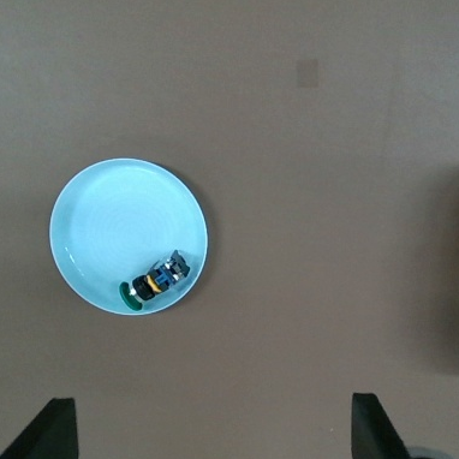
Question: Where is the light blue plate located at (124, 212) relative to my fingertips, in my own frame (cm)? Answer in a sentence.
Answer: The move that takes the tool tip to the light blue plate, in its own frame, is 13.4cm left, 4.8cm up and 38.8cm forward.

